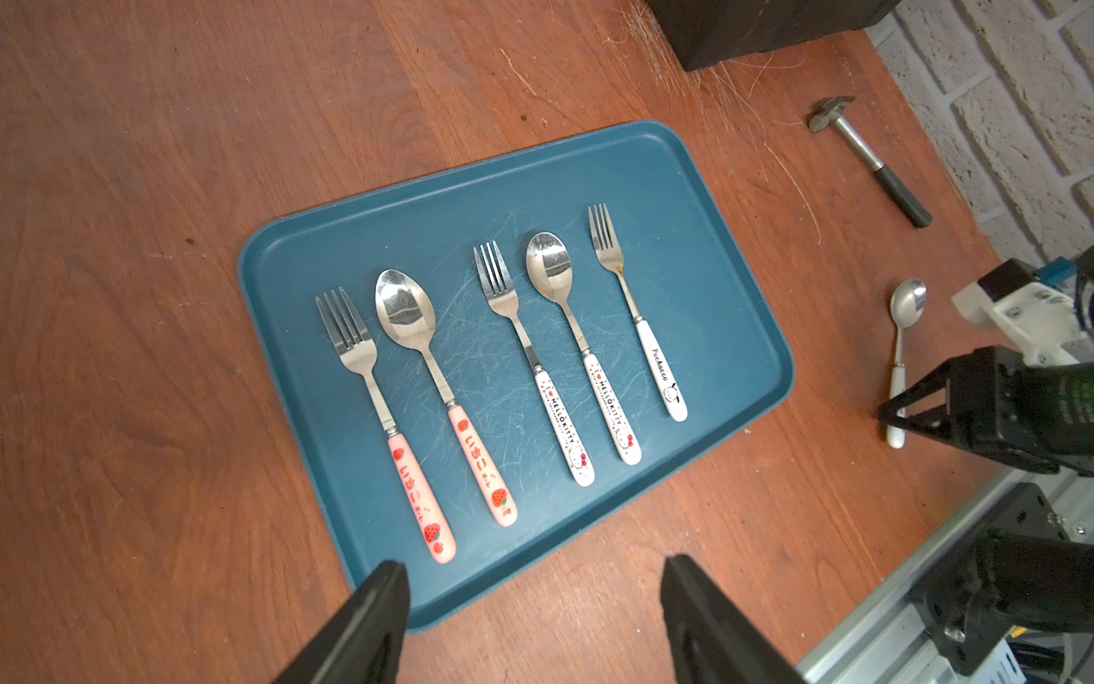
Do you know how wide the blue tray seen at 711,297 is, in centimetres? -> Around 27.5 centimetres, I'd say.
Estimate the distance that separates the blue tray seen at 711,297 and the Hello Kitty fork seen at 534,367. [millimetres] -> About 180 millimetres.
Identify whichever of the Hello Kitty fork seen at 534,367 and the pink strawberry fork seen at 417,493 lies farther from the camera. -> My answer is the Hello Kitty fork.
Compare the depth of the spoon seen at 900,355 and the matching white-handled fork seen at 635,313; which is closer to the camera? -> I'd say the matching white-handled fork.
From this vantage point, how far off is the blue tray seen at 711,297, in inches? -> It's roughly 13.7 inches from the lens.
